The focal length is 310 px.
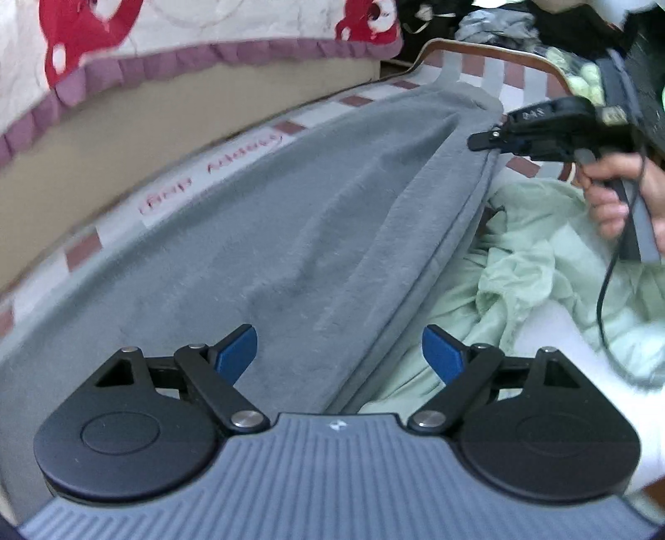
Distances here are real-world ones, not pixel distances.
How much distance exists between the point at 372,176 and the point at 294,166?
0.111 metres

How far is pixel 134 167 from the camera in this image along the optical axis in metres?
0.403

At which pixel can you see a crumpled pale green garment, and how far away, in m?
(531,270), 0.214 m

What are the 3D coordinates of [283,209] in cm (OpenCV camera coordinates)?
(-6.2, -6.6, 36.3)

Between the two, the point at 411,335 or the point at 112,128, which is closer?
the point at 411,335

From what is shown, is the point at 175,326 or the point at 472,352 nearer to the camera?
the point at 472,352

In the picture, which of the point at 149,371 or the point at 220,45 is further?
the point at 220,45

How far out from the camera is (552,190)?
0.894ft

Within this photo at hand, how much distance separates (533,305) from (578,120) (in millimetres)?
153

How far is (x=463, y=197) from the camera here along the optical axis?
0.273 m

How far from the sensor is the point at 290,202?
0.369 meters

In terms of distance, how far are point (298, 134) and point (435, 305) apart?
17.41 inches

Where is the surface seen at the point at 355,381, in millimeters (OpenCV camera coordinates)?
(14, 81, 207)

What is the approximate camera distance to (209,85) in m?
0.409

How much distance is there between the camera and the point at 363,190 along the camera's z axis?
0.355m

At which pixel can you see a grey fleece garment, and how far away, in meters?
[290, 232], 0.338 meters

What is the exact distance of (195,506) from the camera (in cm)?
3.6

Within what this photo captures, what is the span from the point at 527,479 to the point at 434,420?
0.027 m

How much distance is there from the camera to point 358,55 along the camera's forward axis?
1.817 feet
